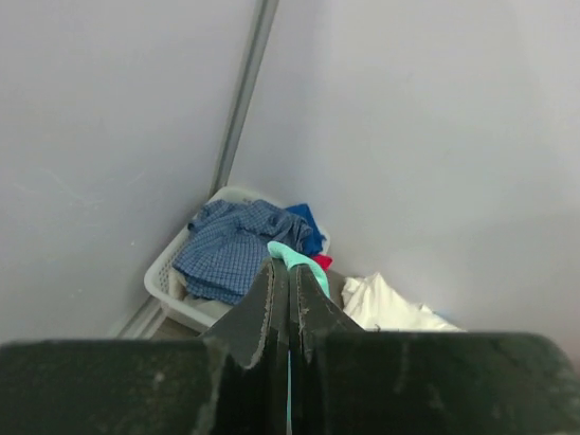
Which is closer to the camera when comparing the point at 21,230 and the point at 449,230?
the point at 21,230

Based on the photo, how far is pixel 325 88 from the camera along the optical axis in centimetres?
74.8

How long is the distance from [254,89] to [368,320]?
50.7 centimetres

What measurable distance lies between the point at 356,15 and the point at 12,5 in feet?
1.69

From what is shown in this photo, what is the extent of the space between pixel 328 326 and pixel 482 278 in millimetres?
879

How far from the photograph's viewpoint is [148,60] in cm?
46.3

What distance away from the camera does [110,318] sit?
0.69m

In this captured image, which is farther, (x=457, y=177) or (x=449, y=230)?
(x=449, y=230)

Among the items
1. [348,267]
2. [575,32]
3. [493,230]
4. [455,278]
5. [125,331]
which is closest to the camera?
[575,32]

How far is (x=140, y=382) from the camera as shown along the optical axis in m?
0.03

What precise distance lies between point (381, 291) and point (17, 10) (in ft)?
2.52

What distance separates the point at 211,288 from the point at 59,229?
28.1cm

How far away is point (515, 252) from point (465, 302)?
0.550 ft

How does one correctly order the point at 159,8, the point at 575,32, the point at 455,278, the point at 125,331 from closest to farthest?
the point at 159,8, the point at 575,32, the point at 125,331, the point at 455,278

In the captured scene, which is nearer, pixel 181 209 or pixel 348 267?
pixel 181 209

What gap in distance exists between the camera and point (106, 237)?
55.6 cm

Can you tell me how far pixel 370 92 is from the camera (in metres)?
0.73

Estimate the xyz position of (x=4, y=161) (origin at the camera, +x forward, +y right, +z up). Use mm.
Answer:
(336, -230, 45)

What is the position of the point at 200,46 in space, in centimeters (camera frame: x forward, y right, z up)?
(56.2, -12.0, 23.1)

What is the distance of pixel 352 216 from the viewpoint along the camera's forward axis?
87.9 centimetres

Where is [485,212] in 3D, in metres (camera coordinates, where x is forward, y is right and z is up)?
(0.781, 0.372, 0.010)

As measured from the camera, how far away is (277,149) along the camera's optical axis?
33.36 inches

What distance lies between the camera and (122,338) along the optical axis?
0.72m
